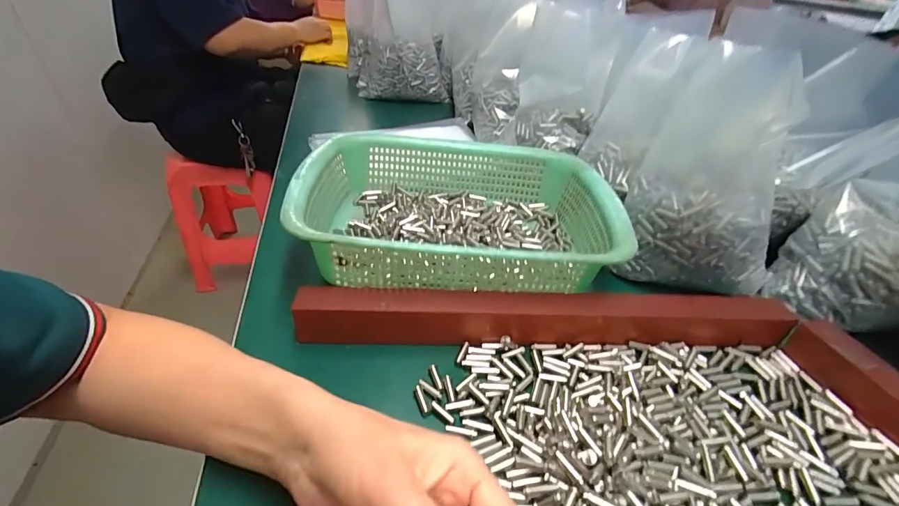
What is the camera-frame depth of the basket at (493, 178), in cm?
41.7
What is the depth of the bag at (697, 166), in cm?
36.9
